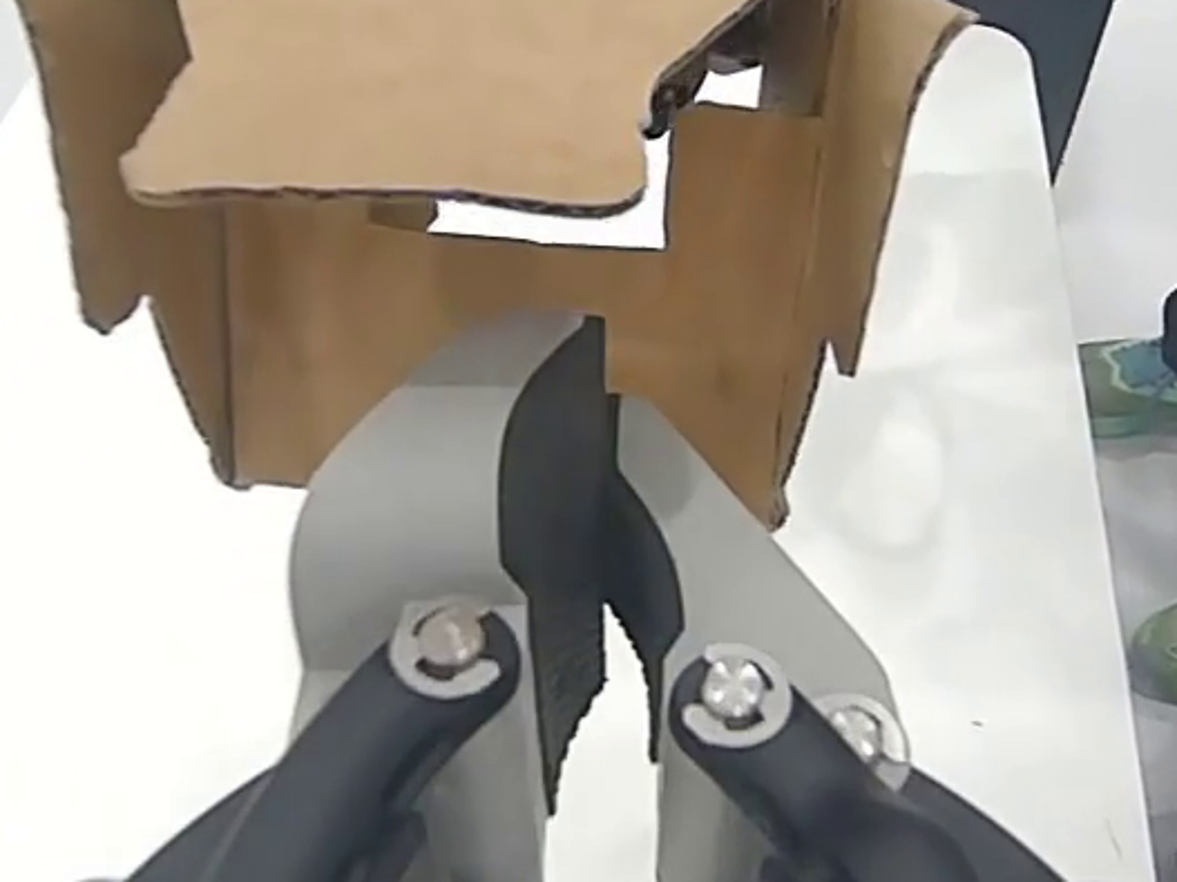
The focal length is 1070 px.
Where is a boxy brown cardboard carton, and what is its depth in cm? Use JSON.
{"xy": [269, 77], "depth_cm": 9.2}
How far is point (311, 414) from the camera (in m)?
0.149
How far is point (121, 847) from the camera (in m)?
0.387
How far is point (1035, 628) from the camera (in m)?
0.391
